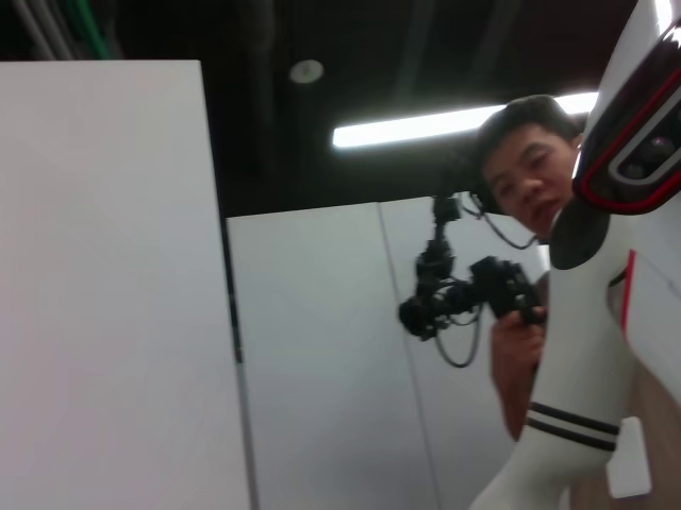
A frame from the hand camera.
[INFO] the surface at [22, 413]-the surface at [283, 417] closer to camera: The surface at [22, 413]
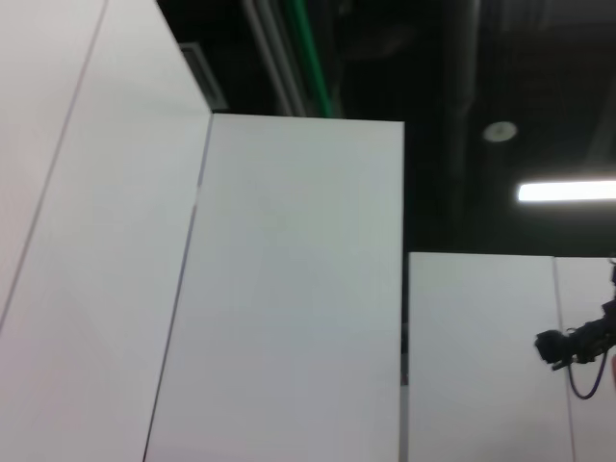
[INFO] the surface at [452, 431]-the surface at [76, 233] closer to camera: The surface at [76, 233]
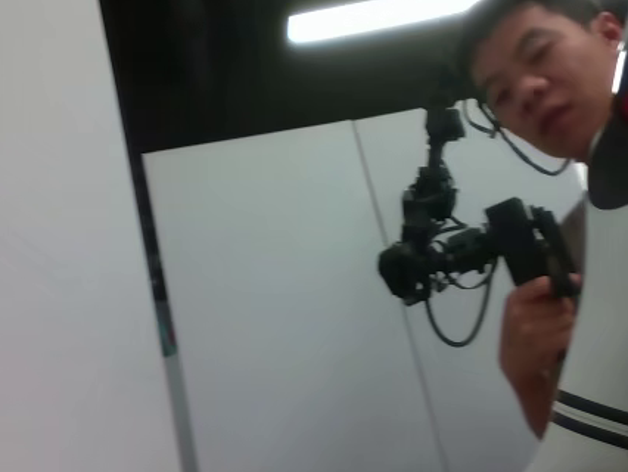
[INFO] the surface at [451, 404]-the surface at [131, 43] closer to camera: The surface at [451, 404]
